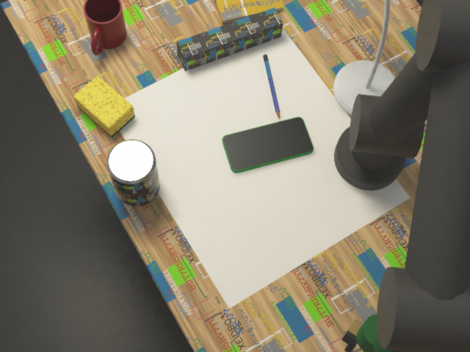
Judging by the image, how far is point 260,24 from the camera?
121.6 centimetres

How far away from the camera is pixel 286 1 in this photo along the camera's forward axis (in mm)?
1292

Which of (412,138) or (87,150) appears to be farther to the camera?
(87,150)

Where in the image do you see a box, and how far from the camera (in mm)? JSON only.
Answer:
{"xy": [229, 39], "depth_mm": 1202}

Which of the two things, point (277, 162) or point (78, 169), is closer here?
point (277, 162)

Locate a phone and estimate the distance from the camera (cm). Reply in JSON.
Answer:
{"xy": [267, 144], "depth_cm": 117.0}

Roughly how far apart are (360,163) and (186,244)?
12.34 inches

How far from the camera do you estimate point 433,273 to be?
699 mm

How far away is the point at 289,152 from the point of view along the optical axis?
1.167 meters

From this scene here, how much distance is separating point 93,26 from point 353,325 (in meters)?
0.666

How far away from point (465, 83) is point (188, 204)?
1.890 ft

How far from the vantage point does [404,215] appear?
1.142 m

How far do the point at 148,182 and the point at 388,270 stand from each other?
43.6cm

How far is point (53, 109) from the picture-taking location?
2.070m

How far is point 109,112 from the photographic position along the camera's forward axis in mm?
1148

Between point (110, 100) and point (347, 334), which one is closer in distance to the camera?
point (347, 334)

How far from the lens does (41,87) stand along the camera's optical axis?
2096 millimetres

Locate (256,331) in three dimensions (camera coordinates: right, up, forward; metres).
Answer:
(0.033, -0.240, 1.060)

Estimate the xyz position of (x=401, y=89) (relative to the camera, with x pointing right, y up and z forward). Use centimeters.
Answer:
(20.3, 10.5, 83.9)
